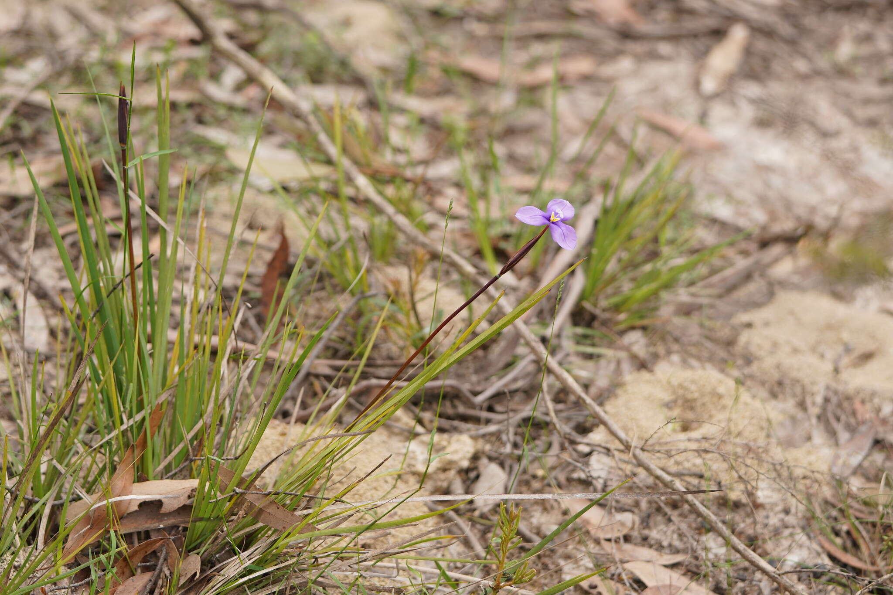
Query: If you measured straight from the purple flower at (552, 220) to the flower stem at (448, 320) with a ruler, what would you get?
Result: 8.2cm
Query: How far into the scene is the slender seed head, counting from the camera?
Result: 44.8cm
Query: Does the purple flower lie beyond 68cm of the camera?
Result: No
Query: Ranking the dry bark piece at (114, 491) and pixel (487, 469) by distance from the camera, which comes out farther?
Result: Pixel (487, 469)
Query: Check the photo: how much farther is pixel (762, 490) than the flower stem at (448, 320)?
Result: 19.2cm
Query: How far from the camera would you say pixel (768, 489) is?
Result: 66.2cm
Query: Guess how far pixel (473, 425) is from the lens.
Result: 70.6cm
